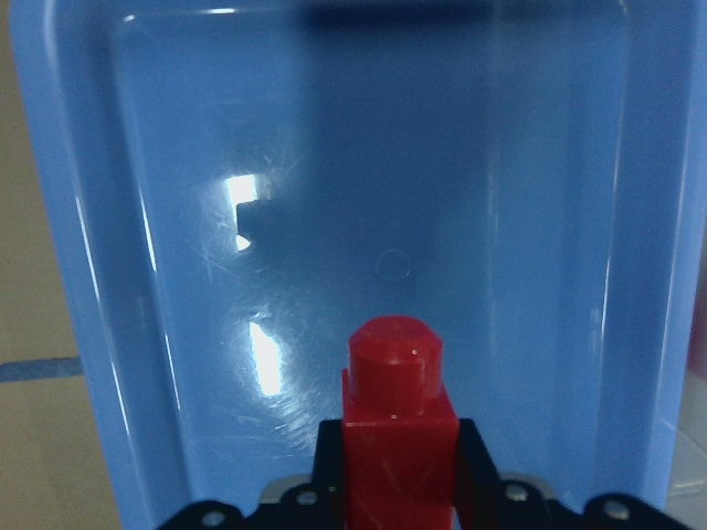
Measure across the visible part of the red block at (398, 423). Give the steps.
Actual size ~ 3.0 cm
Endpoints: (344, 423), (457, 423)
Apparent size = 457 - 344 = 113 px
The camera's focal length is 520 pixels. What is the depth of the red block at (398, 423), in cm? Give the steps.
Depth = focal length * actual size / apparent size = 520 * 3.0 / 113 = 13.8 cm
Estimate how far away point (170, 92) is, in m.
0.209
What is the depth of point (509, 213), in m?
0.247
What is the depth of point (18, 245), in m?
0.226
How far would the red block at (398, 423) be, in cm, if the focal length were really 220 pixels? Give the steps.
Depth = focal length * actual size / apparent size = 220 * 3.0 / 113 = 5.8 cm
